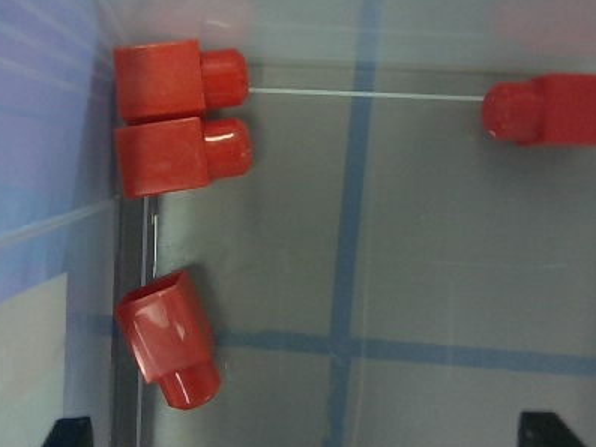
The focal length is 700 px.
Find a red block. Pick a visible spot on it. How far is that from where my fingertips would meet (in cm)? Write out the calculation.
Where the fingertips would meet: pixel (301, 429), depth ≈ 16.0 cm
Red block: pixel (562, 110), depth ≈ 30.2 cm
Ahead = object depth - fingertip depth = 30.2 - 16.0 = 14.2 cm
Right of the fingertips ≈ 12.4 cm
Down from the fingertips ≈ -8.8 cm
Total distance = sqrt(ahead^2 + right^2 + down^2) = sqrt(14.2^2 + 12.4^2 + (-8.8)^2) = 20.8 cm
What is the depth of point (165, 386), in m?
0.298
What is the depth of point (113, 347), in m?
0.336
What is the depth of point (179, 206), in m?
0.333
